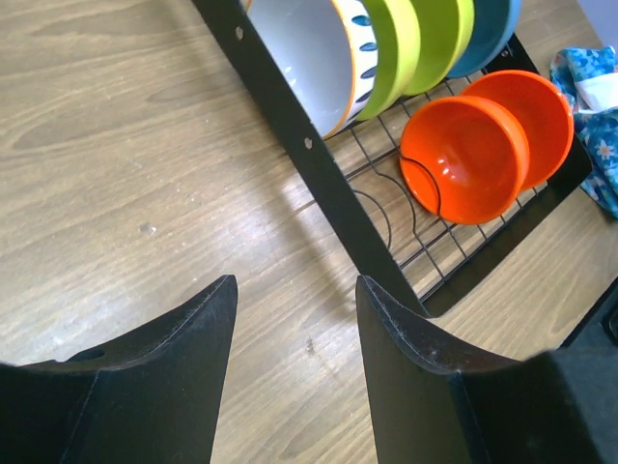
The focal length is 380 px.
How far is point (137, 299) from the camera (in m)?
0.259
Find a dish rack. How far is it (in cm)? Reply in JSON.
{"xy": [428, 260], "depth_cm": 36.0}
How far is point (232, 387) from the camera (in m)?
0.269
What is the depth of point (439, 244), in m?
0.370
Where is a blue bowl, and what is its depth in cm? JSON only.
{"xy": [496, 16], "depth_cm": 34.0}
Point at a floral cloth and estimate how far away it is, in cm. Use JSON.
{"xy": [574, 67], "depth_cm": 49.6}
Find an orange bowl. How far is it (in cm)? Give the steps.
Location: (466, 145)
Endpoints: (401, 160), (528, 160)
Size in pixels = 528 − 401 = 127 px
Actual size ≈ 11.0 cm
Depth = focal length × actual size ÷ size in pixels = 380 × 11.0 ÷ 127 = 32.9 cm
